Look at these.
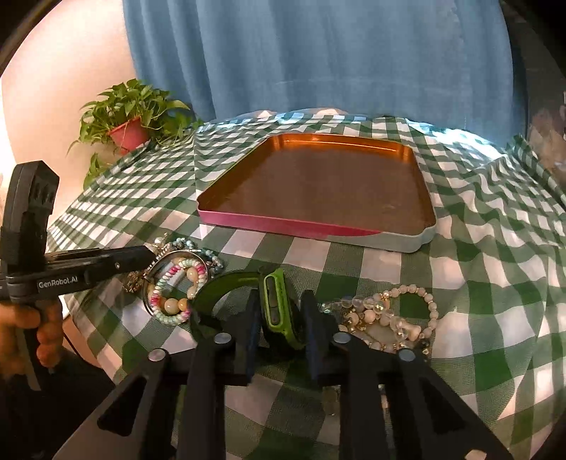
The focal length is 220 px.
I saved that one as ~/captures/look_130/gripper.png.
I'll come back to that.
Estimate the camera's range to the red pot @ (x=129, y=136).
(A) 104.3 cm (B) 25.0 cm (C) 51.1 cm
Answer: C
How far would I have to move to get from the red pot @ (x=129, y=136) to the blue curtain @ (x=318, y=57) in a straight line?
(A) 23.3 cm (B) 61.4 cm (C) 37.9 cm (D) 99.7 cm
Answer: B
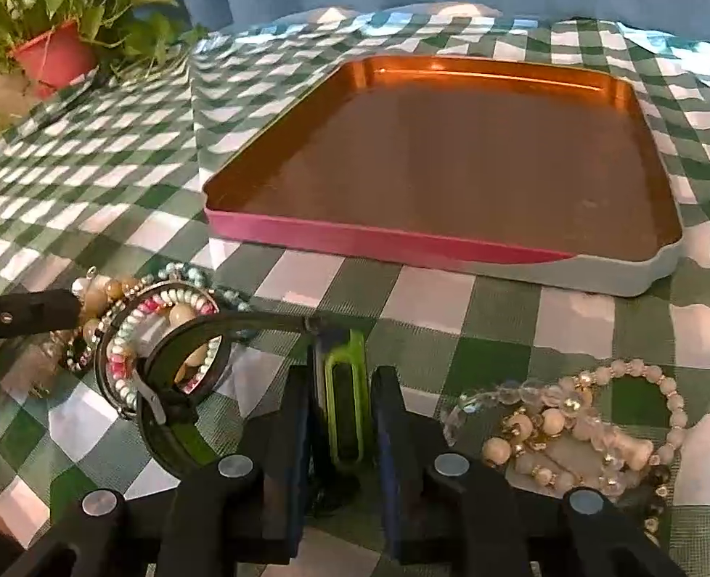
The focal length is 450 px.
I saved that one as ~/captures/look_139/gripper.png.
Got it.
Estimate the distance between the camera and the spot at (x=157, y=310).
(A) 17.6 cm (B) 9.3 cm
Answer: A
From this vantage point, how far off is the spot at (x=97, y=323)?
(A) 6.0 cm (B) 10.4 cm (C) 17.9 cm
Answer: C
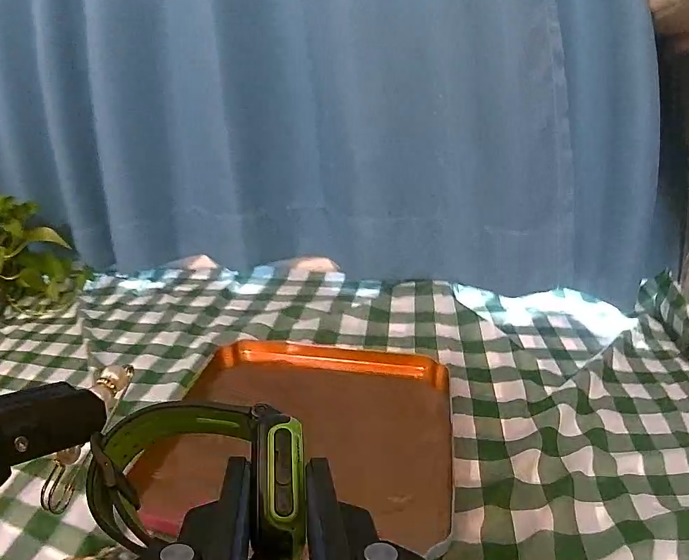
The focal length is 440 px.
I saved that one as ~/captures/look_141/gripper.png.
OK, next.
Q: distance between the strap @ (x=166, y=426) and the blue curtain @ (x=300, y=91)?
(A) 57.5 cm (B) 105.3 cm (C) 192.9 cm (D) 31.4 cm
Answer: A
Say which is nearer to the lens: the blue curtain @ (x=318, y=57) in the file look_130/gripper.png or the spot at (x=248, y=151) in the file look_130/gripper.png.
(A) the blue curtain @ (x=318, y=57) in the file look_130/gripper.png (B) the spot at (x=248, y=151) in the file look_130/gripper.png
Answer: B
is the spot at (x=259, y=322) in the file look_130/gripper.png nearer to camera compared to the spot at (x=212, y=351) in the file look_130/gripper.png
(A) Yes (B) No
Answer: B
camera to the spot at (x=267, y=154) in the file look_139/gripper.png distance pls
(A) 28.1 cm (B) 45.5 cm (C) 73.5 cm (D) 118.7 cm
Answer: A
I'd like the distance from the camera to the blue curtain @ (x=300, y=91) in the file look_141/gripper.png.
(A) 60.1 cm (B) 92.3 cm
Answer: A
